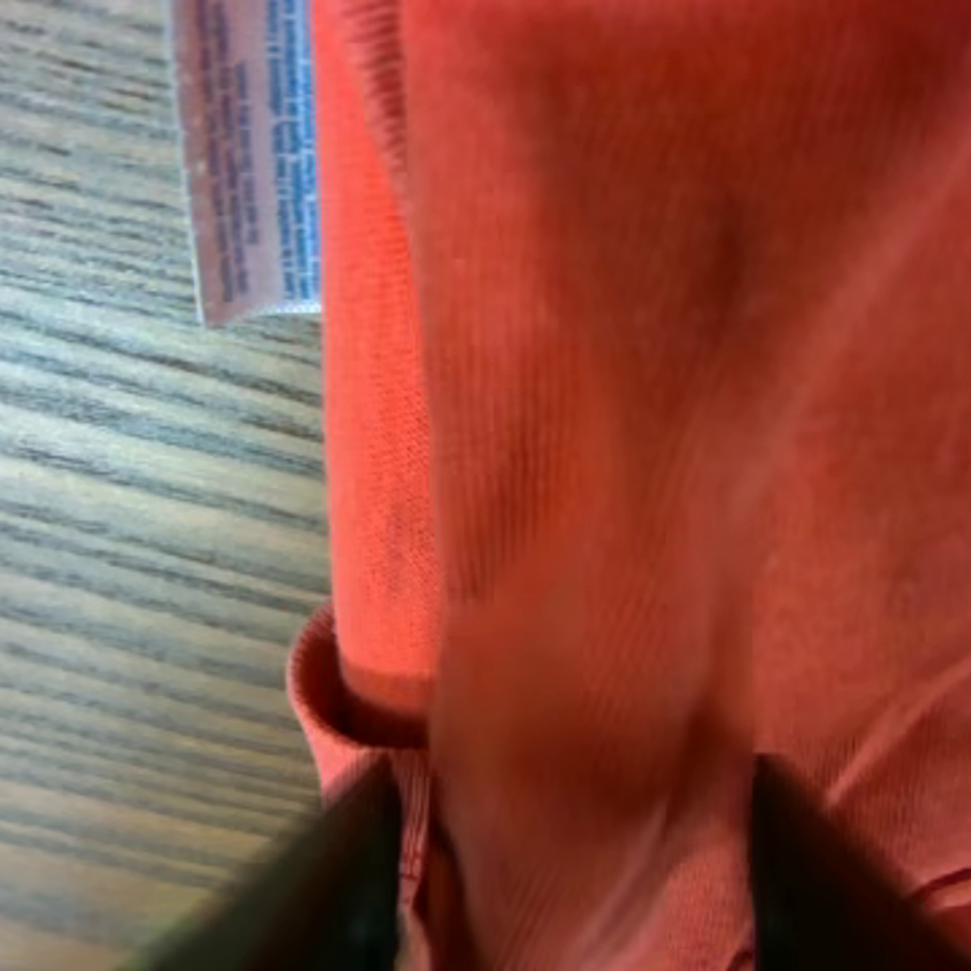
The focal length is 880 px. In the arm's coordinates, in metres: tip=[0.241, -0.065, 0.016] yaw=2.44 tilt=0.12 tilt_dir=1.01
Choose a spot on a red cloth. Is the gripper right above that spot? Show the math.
Red cloth: at (883, 335)
Going straight down, the gripper lands at: (571, 775)
Offset right in the picture ≈ 0.033 m
Offset up in the picture ≈ 0.043 m
Picture right, in the arm's axes = (cos(yaw), sin(yaw)) = (cos(2.44), sin(2.44)) = (-0.764, 0.645)
Picture up, in the arm's axes = (-sin(yaw), cos(yaw)) = (-0.645, -0.764)
Move = offset right × picture right + offset up × picture up = 0.033 × (-0.764, 0.645) + 0.043 × (-0.645, -0.764) = (-0.053, -0.012) m
New position = tip + move = (0.241, -0.065) + (-0.053, -0.012) = (0.188, -0.077) m
Length of the move = √((-0.053)² + (-0.012)²) = 0.054 m
Lined up (within 0.02 m)? 0.054 ≥ 0.02, so no
